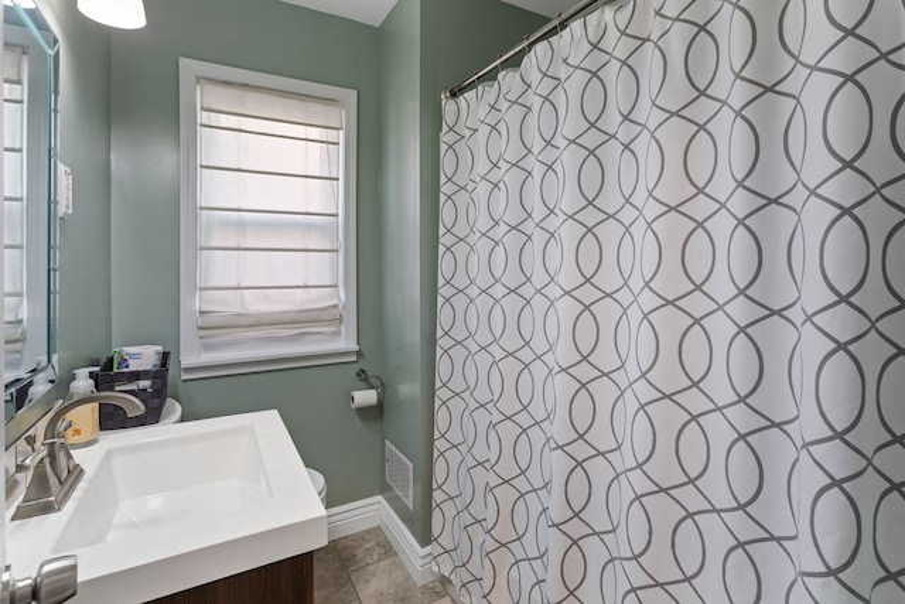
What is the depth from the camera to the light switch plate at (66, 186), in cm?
123.4
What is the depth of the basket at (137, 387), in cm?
146.2
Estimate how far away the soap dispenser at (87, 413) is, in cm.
114.0
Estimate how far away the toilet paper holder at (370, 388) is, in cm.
220.3
